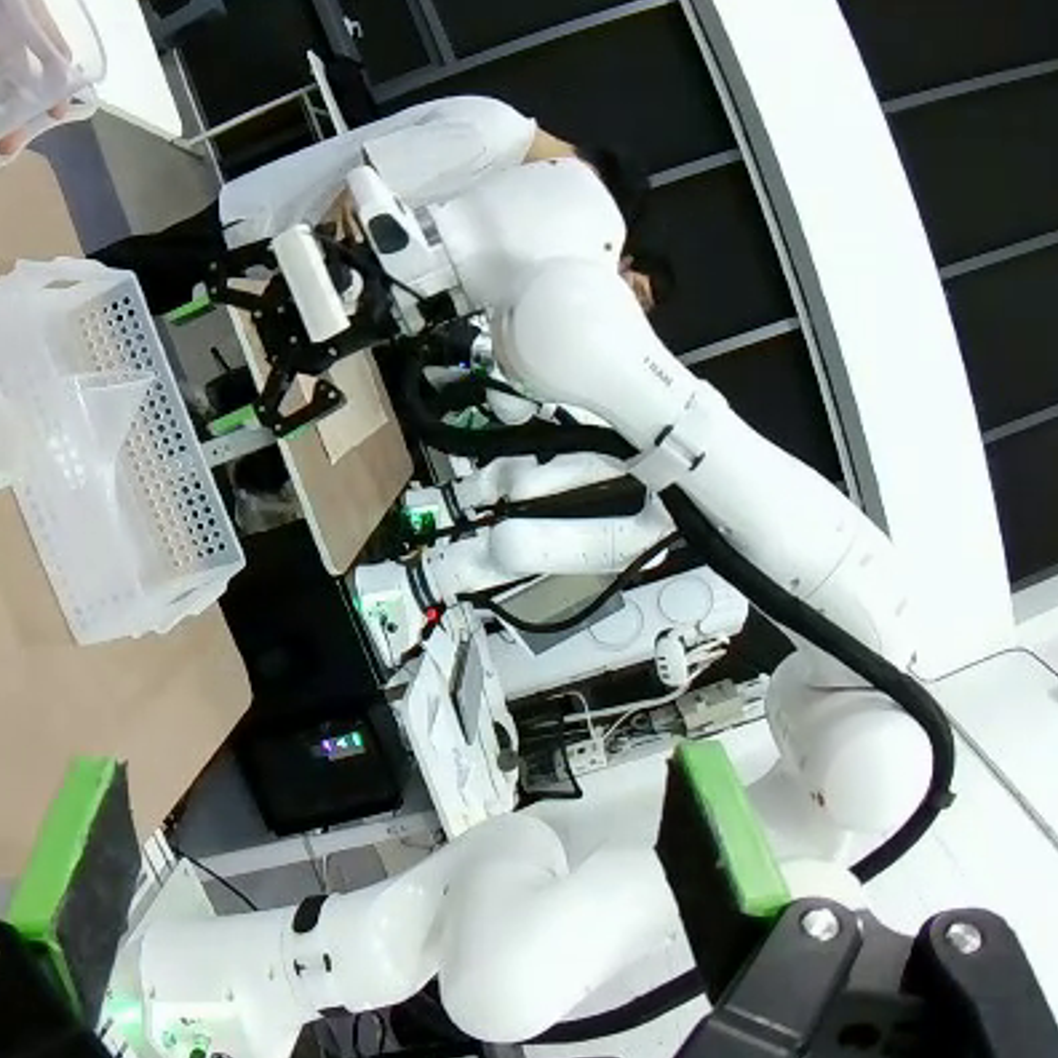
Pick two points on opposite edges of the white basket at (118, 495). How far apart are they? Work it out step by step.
Real size ≈ 29.3 cm
Edge pixels: (27, 263), (169, 626)
Size in the image = √((169 - 27)² + (626 - 263)²) = 390 px
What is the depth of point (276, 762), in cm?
283.6
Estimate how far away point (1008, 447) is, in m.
4.024
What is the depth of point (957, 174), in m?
3.792
